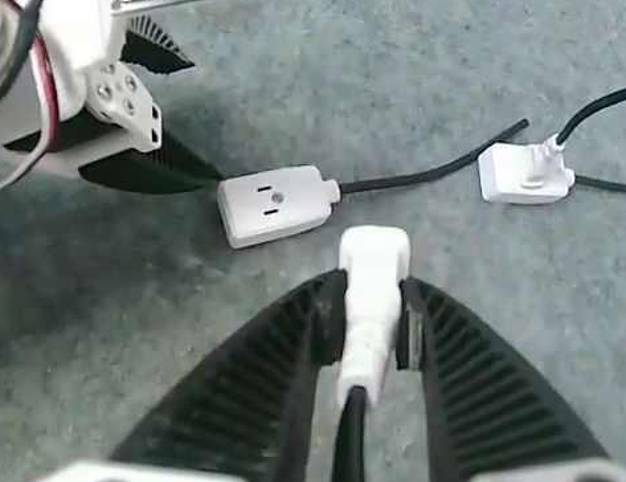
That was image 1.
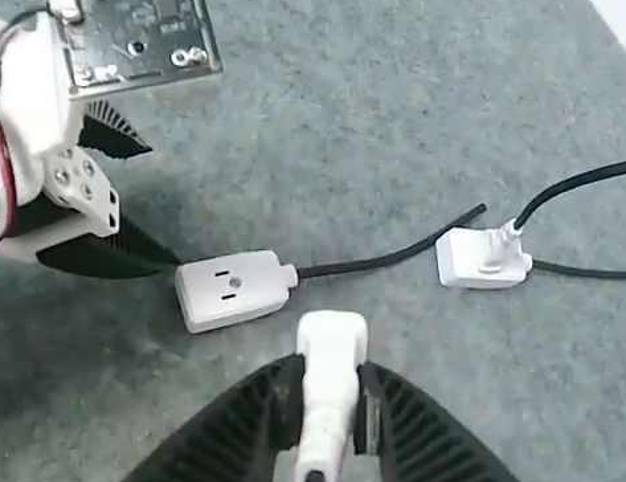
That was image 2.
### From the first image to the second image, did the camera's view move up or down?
Up.

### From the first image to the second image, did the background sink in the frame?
Yes.

